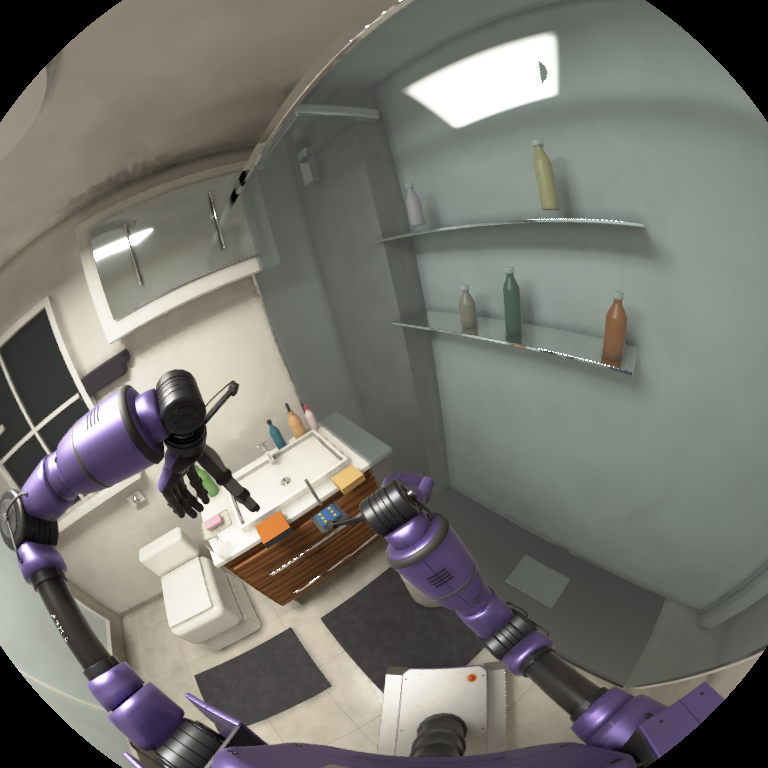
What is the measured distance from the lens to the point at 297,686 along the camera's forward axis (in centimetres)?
84.3

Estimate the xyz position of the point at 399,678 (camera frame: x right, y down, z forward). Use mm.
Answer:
(73, 1380, 787)

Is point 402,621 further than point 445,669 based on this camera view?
Yes

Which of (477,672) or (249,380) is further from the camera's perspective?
(249,380)

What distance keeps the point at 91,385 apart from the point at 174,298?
27.51 inches

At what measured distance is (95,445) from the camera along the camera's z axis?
250 mm

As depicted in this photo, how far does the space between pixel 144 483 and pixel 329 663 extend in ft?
5.088

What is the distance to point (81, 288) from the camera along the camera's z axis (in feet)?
2.556

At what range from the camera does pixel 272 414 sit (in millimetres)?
1738

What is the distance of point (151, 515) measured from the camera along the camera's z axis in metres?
1.274

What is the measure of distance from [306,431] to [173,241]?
4.146 feet

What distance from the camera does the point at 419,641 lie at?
105.5 cm

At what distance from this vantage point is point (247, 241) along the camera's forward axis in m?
1.159

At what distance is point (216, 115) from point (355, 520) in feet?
5.291

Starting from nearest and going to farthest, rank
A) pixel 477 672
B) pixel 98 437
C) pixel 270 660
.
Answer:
pixel 98 437 < pixel 477 672 < pixel 270 660

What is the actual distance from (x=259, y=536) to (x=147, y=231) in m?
1.482

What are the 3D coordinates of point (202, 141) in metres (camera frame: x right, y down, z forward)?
(-0.911, -1.218, 0.810)

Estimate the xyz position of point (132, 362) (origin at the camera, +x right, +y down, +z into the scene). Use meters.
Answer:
(-1.372, -0.117, 1.090)

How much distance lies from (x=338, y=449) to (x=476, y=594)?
1.109m

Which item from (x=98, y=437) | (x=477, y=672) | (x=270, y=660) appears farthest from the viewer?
(x=270, y=660)

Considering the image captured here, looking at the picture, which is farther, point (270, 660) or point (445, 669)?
point (270, 660)

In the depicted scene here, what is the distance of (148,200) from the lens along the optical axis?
775mm

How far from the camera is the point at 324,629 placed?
1201mm
